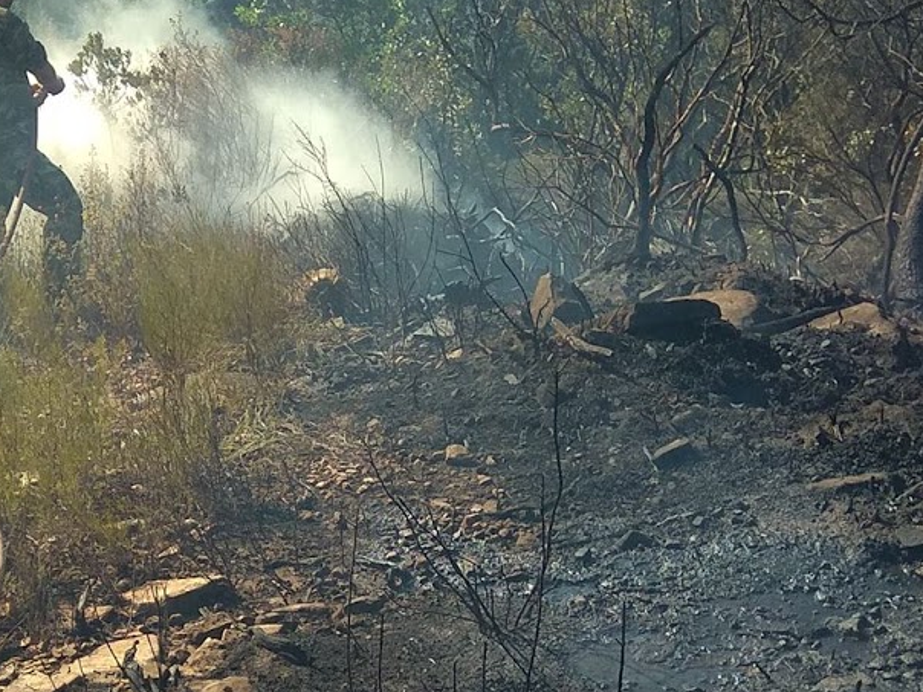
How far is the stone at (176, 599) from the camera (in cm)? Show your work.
Edges: (122, 603), (231, 591)
Real span ≈ 33.8 cm
Apparent span = √((231 - 122)² + (603 - 591)²) = 110 px
Focal length ≈ 1590 px
Depth = focal length × real span / apparent span = 1590 × 33.8 / 110 = 488.6 cm
